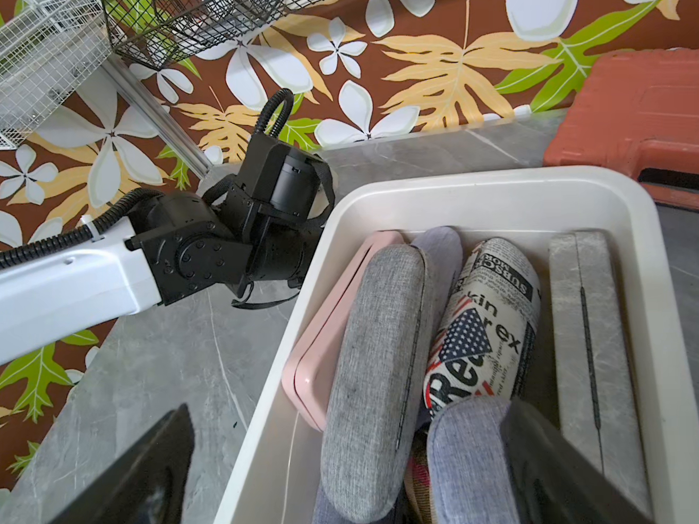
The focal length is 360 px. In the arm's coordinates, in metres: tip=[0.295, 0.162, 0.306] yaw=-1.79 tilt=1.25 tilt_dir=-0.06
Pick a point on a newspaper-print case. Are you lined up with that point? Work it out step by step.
Newspaper-print case: at (487, 316)
Going straight down, the gripper lands at: (441, 498)
Gap right in the image ≈ 0.042 m
Gap up in the image ≈ 0.095 m
Image right, in the arm's axes = (cos(yaw), sin(yaw)) = (cos(-1.79), sin(-1.79)) = (-0.217, -0.976)
Image up, in the arm's axes = (-sin(yaw), cos(yaw)) = (0.976, -0.217)
Move = gap right × image right + gap up × image up = 0.042 × (-0.217, -0.976) + 0.095 × (0.976, -0.217) = (0.084, -0.062) m
Goal = tip + move = (0.295, 0.162) + (0.084, -0.062) = (0.379, 0.100) m
Distance to move = √(0.084² + (-0.062)²) = 0.104 m
Lined up (within 0.02 m)? 0.104 ≥ 0.02, so no
